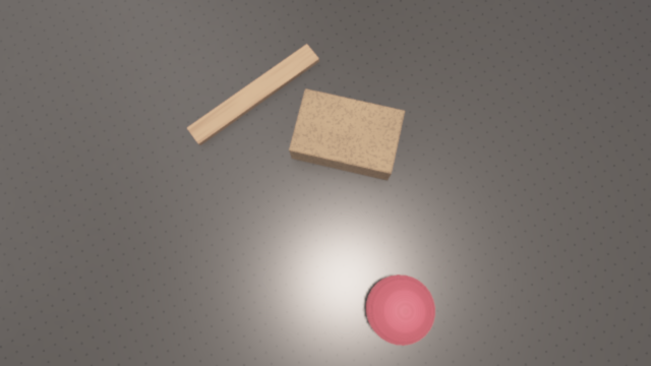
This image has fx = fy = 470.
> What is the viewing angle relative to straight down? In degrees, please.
Around 12°.
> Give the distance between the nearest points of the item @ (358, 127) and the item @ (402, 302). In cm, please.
Around 6.5cm.
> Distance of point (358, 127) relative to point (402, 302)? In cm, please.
Around 11.7cm.
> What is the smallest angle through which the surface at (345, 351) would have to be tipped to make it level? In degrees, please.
Around 0°.
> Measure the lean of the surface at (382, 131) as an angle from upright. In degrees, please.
Around 90°.
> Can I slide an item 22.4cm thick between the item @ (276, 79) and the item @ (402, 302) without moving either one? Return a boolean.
False
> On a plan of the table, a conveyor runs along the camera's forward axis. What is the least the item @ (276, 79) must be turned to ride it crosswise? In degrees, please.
Around 37°.
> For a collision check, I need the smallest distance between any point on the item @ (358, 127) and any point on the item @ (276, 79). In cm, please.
Around 1.9cm.
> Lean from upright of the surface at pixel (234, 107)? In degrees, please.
Around 90°.
